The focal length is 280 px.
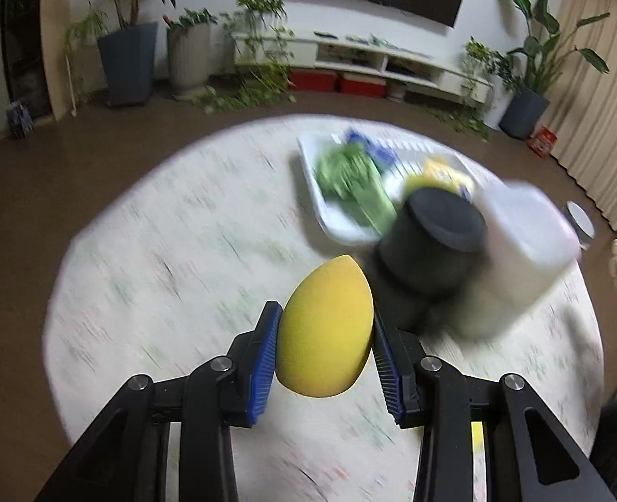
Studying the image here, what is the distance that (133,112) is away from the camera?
4.485 ft

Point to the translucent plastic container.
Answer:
(525, 242)

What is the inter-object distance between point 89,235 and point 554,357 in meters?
0.550

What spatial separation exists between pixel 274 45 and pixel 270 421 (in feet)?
5.789

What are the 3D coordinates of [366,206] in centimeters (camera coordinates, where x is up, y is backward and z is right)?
(4.7, -29.8, 6.2)

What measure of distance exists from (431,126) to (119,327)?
6.577ft

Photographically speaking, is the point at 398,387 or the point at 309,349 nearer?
the point at 398,387

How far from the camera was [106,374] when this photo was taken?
16.7 cm

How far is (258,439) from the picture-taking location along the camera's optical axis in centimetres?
16.4

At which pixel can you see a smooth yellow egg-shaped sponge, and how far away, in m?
(325,328), 0.097 m

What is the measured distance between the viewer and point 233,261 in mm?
256

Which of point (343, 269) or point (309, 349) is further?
point (343, 269)

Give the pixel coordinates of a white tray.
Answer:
(327, 215)

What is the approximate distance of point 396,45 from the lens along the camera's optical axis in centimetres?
168.7

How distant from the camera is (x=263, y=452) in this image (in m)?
0.158

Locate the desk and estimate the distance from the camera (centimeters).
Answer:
(151,266), 23.9 centimeters

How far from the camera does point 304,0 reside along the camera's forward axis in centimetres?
136.4

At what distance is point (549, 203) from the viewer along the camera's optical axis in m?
0.187

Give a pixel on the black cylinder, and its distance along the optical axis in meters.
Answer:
(438,242), 0.161 meters

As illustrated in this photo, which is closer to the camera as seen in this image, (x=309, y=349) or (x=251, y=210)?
(x=309, y=349)

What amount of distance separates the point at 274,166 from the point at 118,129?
1471 mm

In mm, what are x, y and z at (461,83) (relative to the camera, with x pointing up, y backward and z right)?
(1274, -1679, 1164)
